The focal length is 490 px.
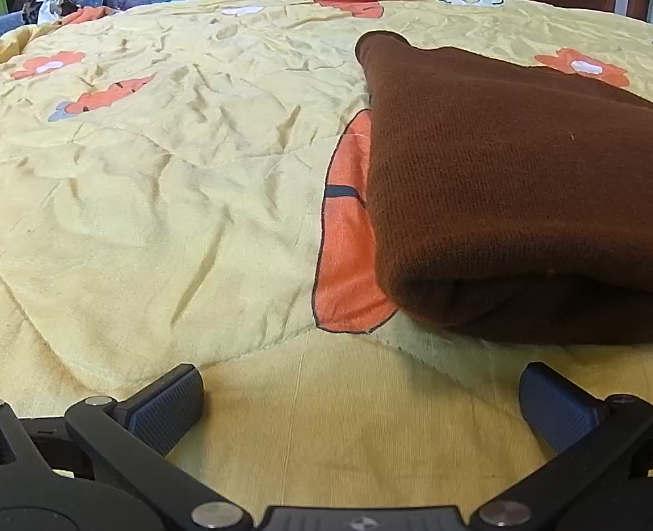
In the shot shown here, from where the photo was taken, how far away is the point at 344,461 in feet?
0.42

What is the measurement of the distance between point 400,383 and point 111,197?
0.18 meters

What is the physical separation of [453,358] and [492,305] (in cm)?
2.4

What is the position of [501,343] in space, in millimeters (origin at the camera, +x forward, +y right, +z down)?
(157, 59, 27)

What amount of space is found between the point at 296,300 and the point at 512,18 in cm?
56.4

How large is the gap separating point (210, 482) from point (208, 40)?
0.46m

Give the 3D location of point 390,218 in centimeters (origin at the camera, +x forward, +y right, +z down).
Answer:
(15.3, 2.0, -1.5)

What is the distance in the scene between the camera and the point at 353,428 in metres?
0.14

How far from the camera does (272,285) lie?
18.5cm

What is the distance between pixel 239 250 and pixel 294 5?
529 millimetres

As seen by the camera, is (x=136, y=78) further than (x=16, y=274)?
Yes

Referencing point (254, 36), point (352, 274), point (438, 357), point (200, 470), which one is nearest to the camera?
point (200, 470)

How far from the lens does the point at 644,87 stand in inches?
14.27

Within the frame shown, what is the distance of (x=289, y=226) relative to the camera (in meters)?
0.21

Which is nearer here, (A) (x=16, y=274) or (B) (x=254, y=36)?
(A) (x=16, y=274)

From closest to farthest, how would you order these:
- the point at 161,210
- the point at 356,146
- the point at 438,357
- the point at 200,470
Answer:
1. the point at 200,470
2. the point at 438,357
3. the point at 161,210
4. the point at 356,146

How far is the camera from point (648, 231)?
13.6 cm

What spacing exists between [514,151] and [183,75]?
0.30 meters

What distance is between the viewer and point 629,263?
0.429 feet

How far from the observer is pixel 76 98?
14.26 inches

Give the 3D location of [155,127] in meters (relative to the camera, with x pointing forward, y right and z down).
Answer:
(0.299, -0.112, -0.089)

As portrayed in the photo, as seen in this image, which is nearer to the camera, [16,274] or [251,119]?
[16,274]

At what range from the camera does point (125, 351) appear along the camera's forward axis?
161mm
